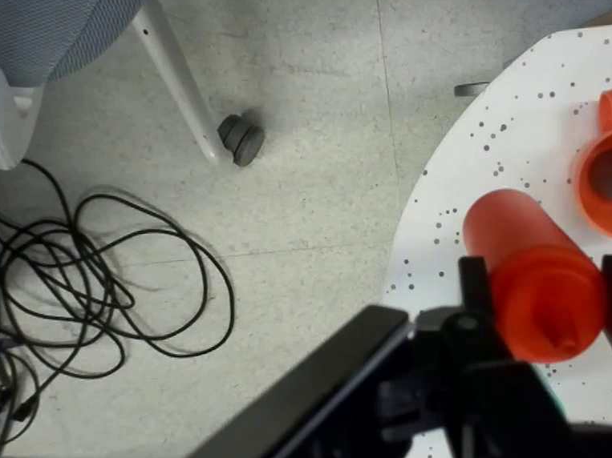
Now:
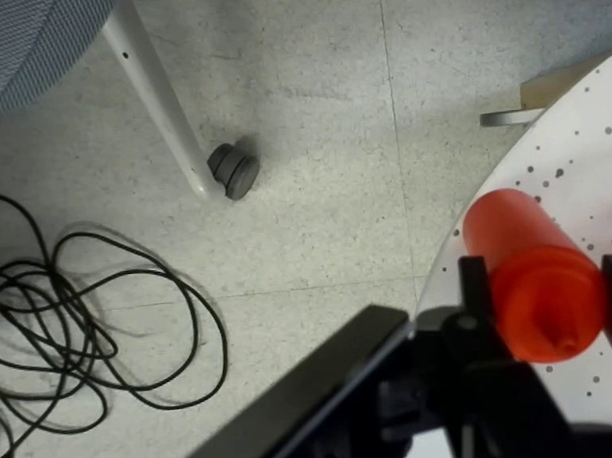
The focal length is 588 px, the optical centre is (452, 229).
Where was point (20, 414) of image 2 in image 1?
[45, 360]
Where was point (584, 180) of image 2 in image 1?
[522, 133]
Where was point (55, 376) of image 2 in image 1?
[77, 326]
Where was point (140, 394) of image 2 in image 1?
[155, 343]
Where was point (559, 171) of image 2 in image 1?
[503, 126]
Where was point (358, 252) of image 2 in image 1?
[354, 216]
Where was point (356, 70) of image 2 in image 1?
[353, 48]
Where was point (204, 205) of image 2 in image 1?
[213, 171]
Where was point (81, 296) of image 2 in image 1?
[100, 253]
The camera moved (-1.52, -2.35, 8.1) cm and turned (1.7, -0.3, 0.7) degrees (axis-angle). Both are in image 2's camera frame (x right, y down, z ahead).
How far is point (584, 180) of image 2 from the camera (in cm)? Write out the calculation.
Match in image 1: (522, 133)
Lens distortion: small
Corrected for the turn = (522, 133) rotated by (-1.7, 0.3, -0.7) degrees = (524, 150)
Shift in x = 524 − 584 = -60 px
Pixels from centre = 524 − 452 = 72 px
Depth = (focal length × move right − pixels from centre × move ahead) / shift = (588 × (-1.52) − 72 × 8.1) / (-60) = (-893.76 − 583.2) / (-60) = -1476.96 / (-60) = 24.6 cm
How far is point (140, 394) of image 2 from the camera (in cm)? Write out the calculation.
Match in image 1: (155, 343)
Lens distortion: small
Corrected for the turn = (155, 343) rotated by (-1.7, 0.3, -0.7) degrees = (159, 365)
Shift in y = 365 − 394 = -29 px
Pixels from centre = 365 − 229 = 136 px
Depth = (focal length × move down − pixels from centre × move ahead) / shift = (588 × (-2.35) − 136 × 8.1) / (-29) = (-1381.8 − 1101.6) / (-29) = -2483.4 / (-29) = 85.6 cm
